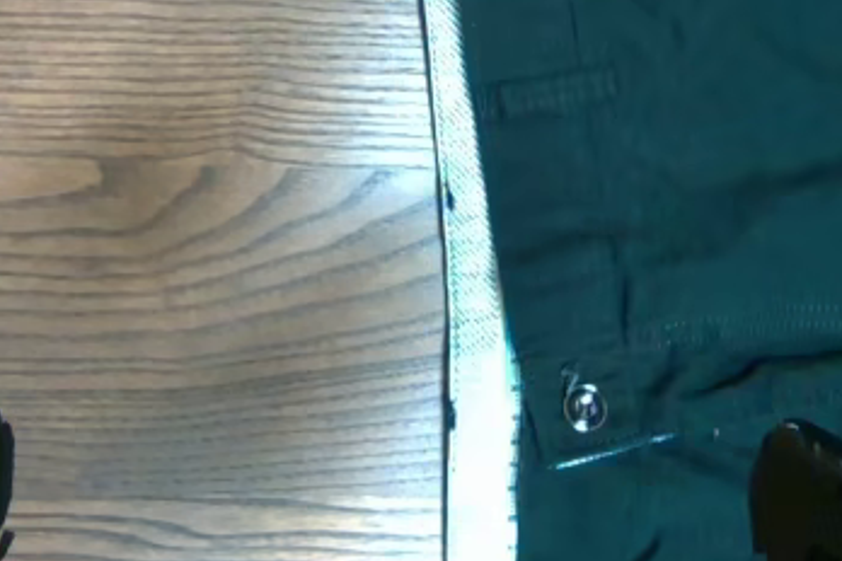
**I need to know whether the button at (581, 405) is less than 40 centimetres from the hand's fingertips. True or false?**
true

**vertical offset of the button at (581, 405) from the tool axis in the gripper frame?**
12.7 centimetres down

